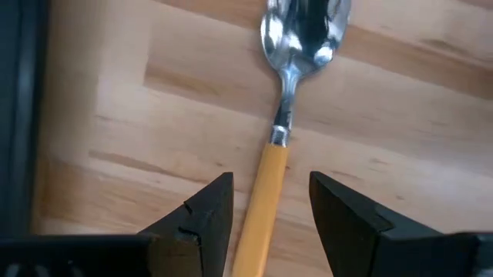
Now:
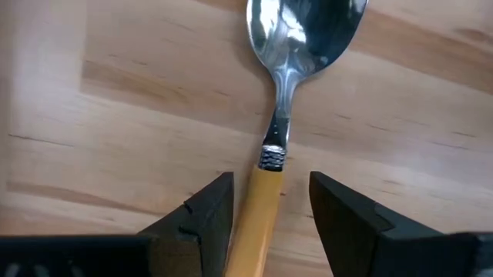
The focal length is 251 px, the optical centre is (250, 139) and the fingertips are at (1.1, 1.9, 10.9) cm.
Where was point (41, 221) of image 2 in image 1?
[111, 181]
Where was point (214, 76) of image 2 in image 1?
[237, 75]
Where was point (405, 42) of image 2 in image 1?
[383, 50]
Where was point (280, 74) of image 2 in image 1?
[285, 74]
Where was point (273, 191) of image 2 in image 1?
[279, 163]
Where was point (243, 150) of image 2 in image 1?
[258, 131]
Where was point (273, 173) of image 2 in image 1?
[280, 148]
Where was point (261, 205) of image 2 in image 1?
[270, 177]
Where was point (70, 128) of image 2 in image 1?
[134, 112]
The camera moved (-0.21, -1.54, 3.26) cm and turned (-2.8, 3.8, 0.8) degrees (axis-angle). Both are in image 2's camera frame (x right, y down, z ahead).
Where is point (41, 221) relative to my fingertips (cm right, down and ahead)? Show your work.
Same point in image 1: (111, 181)
Lens distortion: small
Corrected for the turn = (111, 181) rotated by (2.8, -3.8, -0.8) degrees = (90, 172)
Parallax in x = 90 − 41 = 49 px
Pixels from centre = 90 − 250 = -160 px
Depth = (focal length × move right − pixels from centre × move ahead) ÷ parallax = (251 × (-0.21) − (-160) × 3.26) ÷ 49 = (-52.71 − (-521.6)) ÷ 49 = 468.89 ÷ 49 = 9.6 cm
Right of the camera ≈ -8.1 cm
Down from the camera ≈ 3.2 cm
Offset = (right, down, depth) − fingertips = (-8.1, 3.2, 9.6) − (1.1, 1.9, 10.9) = (-9.2, 1.3, -1.3) cm
Between the fingers? no
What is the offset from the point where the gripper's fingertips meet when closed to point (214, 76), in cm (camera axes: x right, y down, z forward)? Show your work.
Same point in image 1: (237, 75)
Lens distortion: small
Corrected for the turn = (237, 75) rotated by (2.8, -3.8, -0.8) degrees = (219, 62)
Parallax in y = 62 − 76 = -14 px
Pixels from centre = 62 − 139 = -77 px
Depth = (focal length × move down − pixels from centre × move ahead) ÷ parallax = (251 × (-1.54) − (-77) × 3.26) ÷ (-14) = (-386.54 − (-251.02)) ÷ (-14) = -135.52 ÷ (-14) = 9.7 cm
Right of the camera = (x − centre x) × depth ÷ focal length = (214 − 250) × 9.7 ÷ 251 = -1.4 cm
Down from the camera = (y − centre y) × depth ÷ focal length = (76 − 139) × 9.7 ÷ 251 = -2.4 cm
Offset = (right, down, depth) − fingertips = (-1.4, -2.4, 9.7) − (1.1, 1.9, 10.9) = (-2.5, -4.3, -1.2) cm
Between the fingers? no
